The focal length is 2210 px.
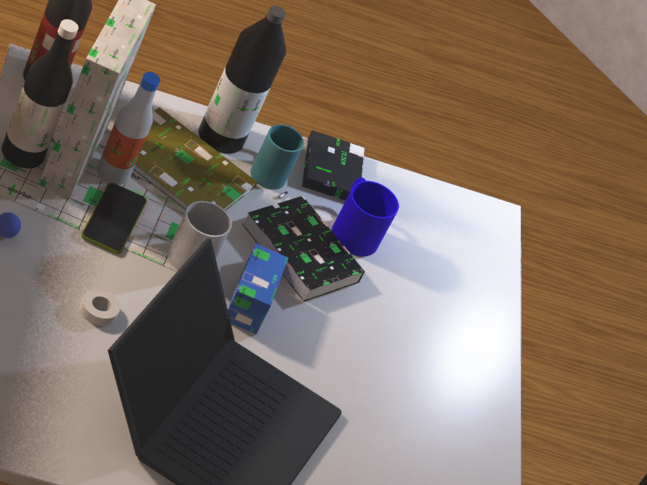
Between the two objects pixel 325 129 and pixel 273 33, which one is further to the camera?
pixel 325 129

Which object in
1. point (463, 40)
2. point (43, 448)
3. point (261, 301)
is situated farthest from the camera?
point (463, 40)

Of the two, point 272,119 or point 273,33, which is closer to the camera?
point 273,33

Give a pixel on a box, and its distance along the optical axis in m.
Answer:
[331,165], 4.059 m

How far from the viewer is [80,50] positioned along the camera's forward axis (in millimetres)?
5465

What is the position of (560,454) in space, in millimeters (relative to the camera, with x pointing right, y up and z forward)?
(546, -488, 5094)

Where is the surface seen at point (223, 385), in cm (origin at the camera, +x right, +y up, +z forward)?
(-16.3, -23.4, 360.9)

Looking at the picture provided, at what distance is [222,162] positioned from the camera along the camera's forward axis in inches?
156.40

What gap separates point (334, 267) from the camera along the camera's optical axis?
3865 millimetres

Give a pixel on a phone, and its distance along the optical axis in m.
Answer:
(114, 218), 3.787 m

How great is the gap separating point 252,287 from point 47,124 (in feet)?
1.460

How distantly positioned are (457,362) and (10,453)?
864mm

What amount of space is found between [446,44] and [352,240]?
2.166 m

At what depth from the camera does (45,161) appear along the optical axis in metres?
3.836

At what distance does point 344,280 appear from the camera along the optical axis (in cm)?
386.7

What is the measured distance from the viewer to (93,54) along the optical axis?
3602 mm

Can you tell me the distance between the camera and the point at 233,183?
3945 mm

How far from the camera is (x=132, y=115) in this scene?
3.755 meters

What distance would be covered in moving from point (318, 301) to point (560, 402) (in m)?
1.509
